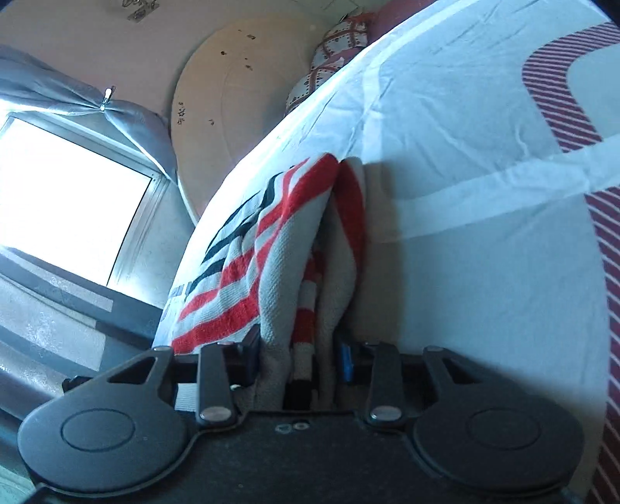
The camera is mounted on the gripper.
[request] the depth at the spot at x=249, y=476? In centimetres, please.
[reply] 4.3
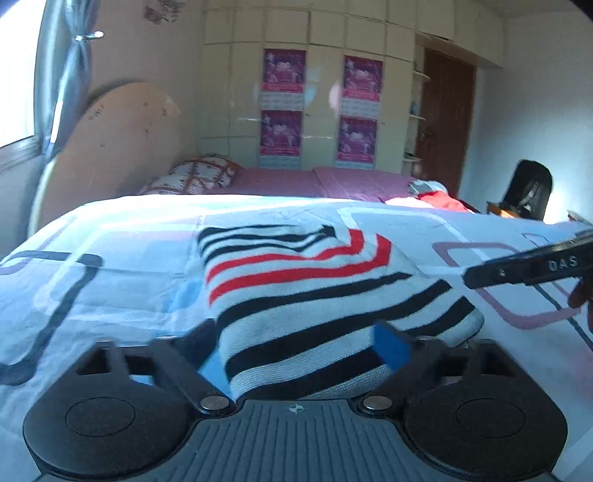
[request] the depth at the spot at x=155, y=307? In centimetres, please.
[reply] 25.0
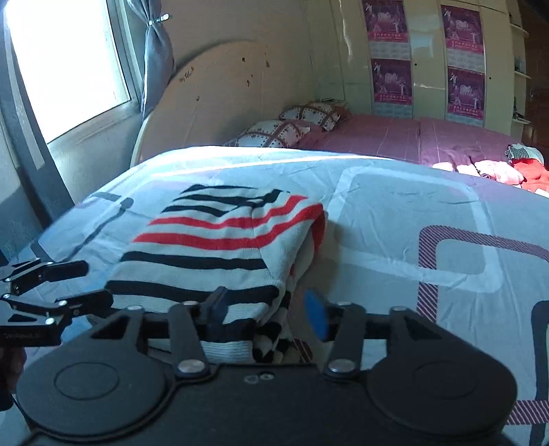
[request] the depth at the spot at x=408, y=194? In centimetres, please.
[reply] 37.8
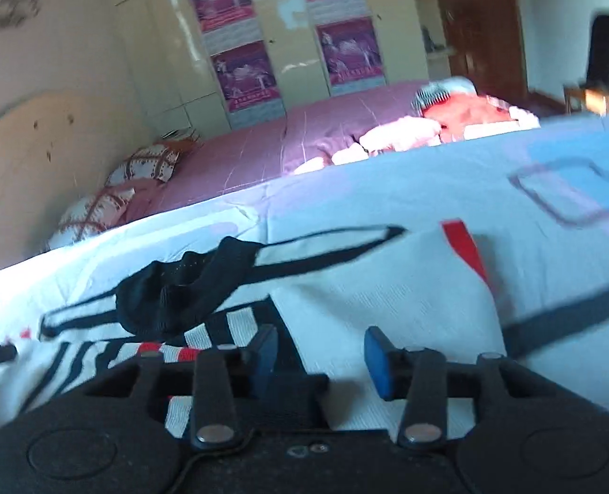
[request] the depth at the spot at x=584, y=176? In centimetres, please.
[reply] 26.6
